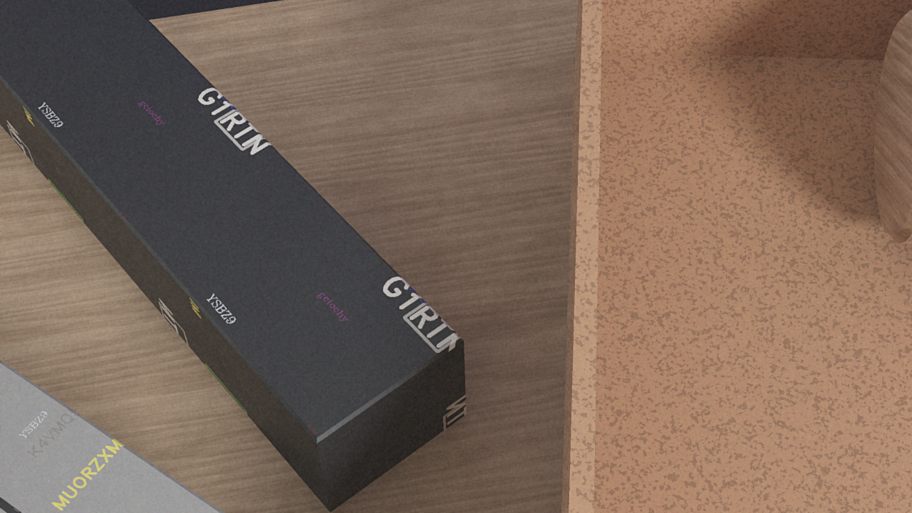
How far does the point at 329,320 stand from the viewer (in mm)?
374

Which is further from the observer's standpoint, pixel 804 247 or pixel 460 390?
pixel 804 247

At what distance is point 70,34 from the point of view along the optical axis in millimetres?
433

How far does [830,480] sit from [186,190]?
180 mm

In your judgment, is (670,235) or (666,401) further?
(670,235)

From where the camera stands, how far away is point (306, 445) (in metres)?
0.364

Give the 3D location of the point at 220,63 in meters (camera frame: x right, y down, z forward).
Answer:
(-0.073, -0.060, 0.476)

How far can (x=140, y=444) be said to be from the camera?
39.7 cm

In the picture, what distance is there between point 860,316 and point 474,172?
0.383 feet

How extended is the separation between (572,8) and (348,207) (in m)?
0.104

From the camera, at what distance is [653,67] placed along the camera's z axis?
46.7 cm

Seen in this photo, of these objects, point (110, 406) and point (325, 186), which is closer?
point (110, 406)

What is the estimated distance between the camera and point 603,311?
41.5 centimetres

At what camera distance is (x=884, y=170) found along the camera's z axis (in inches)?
16.56

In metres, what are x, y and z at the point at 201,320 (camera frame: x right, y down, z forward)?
(-0.063, 0.016, 0.383)

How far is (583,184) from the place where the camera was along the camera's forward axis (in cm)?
34.8

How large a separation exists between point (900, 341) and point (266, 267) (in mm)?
168

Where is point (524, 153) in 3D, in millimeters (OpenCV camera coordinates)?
(20, -30, 452)

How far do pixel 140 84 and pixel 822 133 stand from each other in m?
0.197

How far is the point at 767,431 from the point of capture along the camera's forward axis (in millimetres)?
392

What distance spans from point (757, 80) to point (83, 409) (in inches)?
8.62
